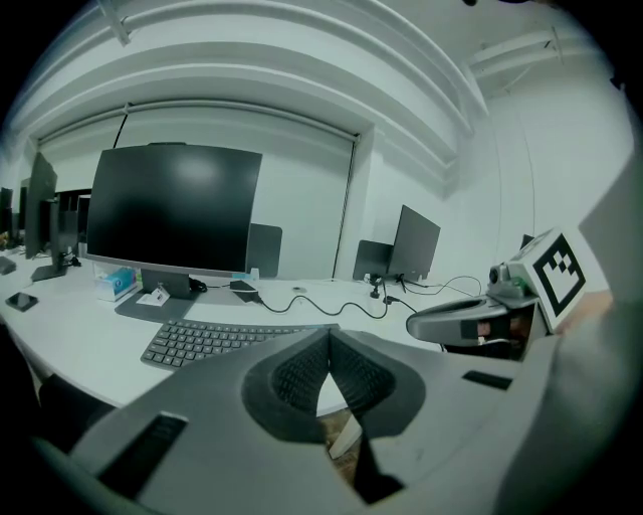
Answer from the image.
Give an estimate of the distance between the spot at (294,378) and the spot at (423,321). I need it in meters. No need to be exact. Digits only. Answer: 0.13
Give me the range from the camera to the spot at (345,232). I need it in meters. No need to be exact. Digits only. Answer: 1.04
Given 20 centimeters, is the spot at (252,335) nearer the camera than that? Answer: No.
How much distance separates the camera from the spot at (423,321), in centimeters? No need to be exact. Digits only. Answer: 13
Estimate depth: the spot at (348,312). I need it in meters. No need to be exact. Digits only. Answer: 0.51
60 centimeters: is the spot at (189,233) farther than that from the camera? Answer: No.
